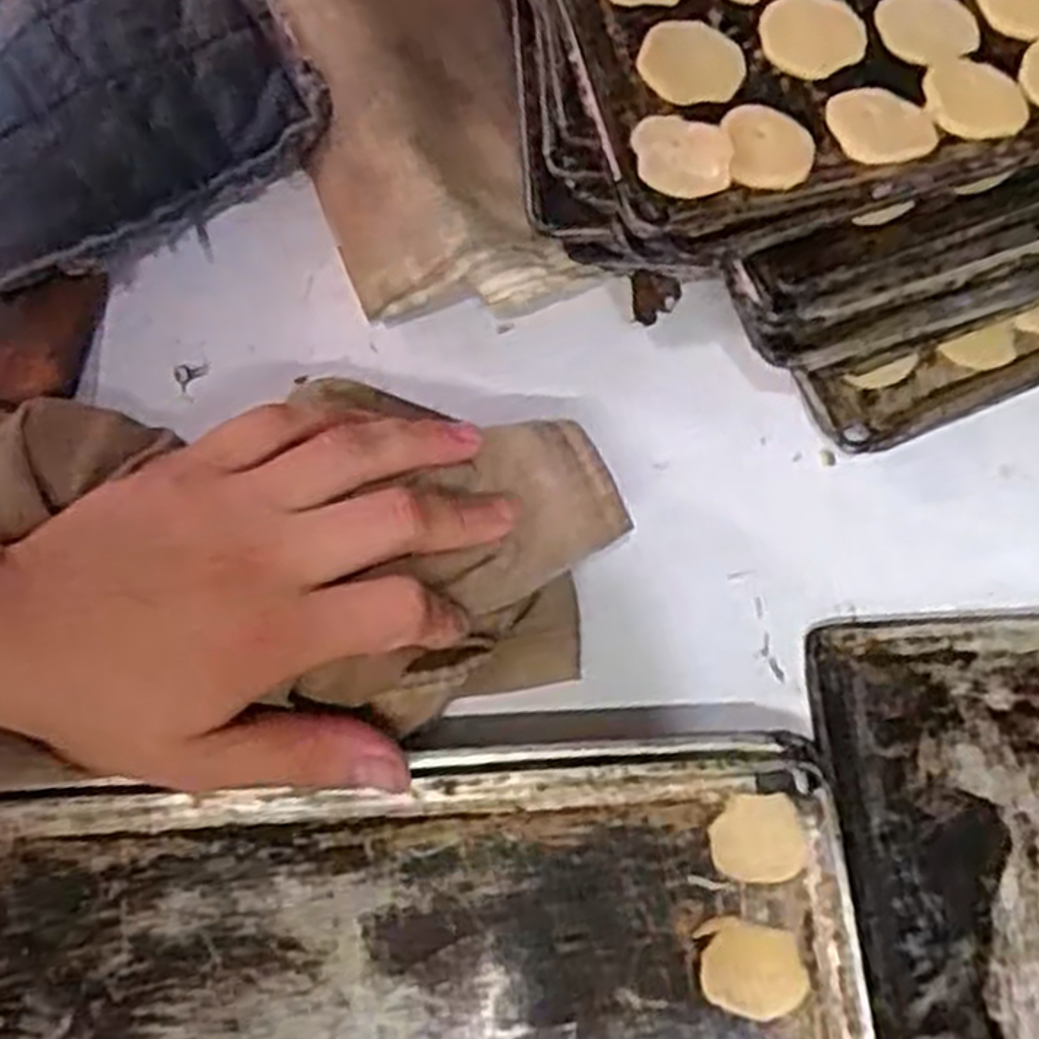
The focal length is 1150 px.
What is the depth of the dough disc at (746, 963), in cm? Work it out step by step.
Edge pixels: (696, 970), (808, 970)
Real size: about 3.5 cm
Size in the image = 808 - 696 = 112 px
Distance = focal length * real size / size in the image = 1150 * 3.5 / 112 = 35.9 cm
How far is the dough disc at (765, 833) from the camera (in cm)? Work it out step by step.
Edge pixels: (708, 838), (808, 838)
Real size: about 3.3 cm
Size in the image = 808 - 708 = 100 px
Distance = focal length * real size / size in the image = 1150 * 3.3 / 100 = 38.0 cm
